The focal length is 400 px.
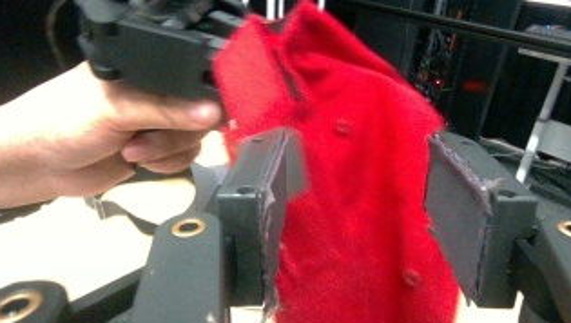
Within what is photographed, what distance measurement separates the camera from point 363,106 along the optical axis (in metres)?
0.172

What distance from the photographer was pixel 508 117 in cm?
211.1

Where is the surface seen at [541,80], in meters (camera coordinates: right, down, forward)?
(1.337, -0.421, 1.929)

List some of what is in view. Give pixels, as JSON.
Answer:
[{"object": "cap", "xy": [352, 200]}]

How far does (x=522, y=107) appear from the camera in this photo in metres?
2.044

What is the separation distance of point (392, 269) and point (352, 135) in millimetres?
59

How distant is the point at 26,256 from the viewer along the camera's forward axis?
509 millimetres

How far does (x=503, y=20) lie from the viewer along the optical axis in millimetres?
1536

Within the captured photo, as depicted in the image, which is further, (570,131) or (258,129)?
(570,131)

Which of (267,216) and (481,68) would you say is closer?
(267,216)

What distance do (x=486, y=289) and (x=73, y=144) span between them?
7.79 inches

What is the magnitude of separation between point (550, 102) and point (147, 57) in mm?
1782

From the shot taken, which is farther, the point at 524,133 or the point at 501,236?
the point at 524,133

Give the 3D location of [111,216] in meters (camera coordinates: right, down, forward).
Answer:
(-0.245, 0.078, 0.583)

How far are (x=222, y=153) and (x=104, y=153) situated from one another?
0.539 metres

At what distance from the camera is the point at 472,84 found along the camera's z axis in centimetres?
182.9

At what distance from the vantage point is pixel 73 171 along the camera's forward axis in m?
0.227

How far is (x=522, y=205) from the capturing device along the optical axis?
0.068 m
